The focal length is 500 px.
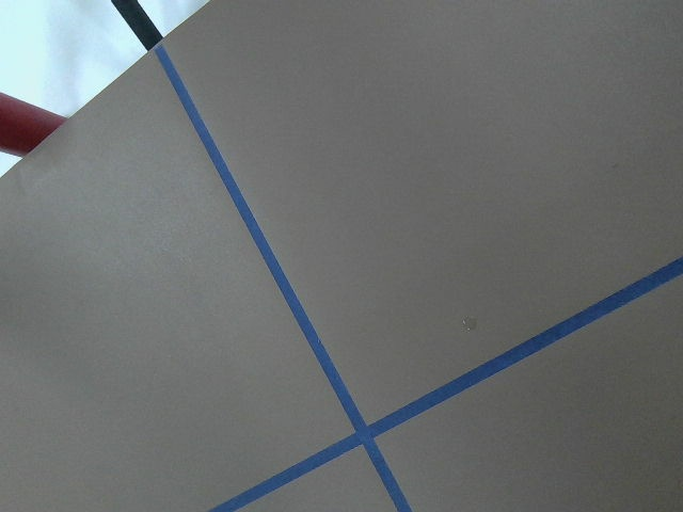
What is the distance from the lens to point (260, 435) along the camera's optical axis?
414 millimetres

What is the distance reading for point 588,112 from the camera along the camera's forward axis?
354mm

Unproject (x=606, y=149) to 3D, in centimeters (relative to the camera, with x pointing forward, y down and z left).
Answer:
(34.9, -7.7, -18.6)

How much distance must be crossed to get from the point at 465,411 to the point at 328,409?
0.108 meters

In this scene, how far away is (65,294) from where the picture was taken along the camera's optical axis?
48.4cm

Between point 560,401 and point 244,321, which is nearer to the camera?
point 560,401

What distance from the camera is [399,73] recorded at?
39.7 cm

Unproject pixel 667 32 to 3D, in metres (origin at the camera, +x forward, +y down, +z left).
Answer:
(0.342, -0.157, -0.226)

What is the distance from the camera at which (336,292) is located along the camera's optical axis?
0.402 m

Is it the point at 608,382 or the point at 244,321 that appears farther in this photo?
the point at 244,321

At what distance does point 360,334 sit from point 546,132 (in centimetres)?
20.6

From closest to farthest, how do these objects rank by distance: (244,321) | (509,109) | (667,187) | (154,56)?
(667,187) → (509,109) → (244,321) → (154,56)

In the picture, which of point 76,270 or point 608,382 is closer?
point 608,382

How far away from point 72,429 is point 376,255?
13.34 inches

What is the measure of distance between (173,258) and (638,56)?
0.401m

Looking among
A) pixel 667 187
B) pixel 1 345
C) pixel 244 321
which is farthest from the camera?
pixel 1 345

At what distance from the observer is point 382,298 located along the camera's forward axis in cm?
39.0

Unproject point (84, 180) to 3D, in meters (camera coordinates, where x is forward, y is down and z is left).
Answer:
(0.486, -0.077, 0.252)

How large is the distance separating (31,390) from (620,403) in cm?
52.1

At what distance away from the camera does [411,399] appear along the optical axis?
0.379 meters

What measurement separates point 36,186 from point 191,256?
199 mm

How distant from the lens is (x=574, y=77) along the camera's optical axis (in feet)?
1.174

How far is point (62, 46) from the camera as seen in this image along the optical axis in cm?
63.4
